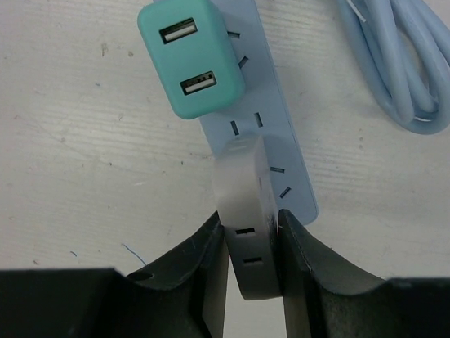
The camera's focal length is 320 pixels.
Which way would you flick the power strip, left or right from the camera's view, to shrink its gap to the teal adapter?
(A) left
(B) right
-> (A) left
If the teal adapter gets picked up only if it is not closer to the camera than the power strip, does the teal adapter get picked up?
(A) yes
(B) no
-> (B) no
In a depth map from this camera where larger values mean farther, would the teal adapter have a larger value than the power strip?
(A) no
(B) yes
-> (A) no
Reading the picture like a line of English text, which of the teal adapter or the power strip would you reach first?
(A) the power strip
(B) the teal adapter
-> (B) the teal adapter
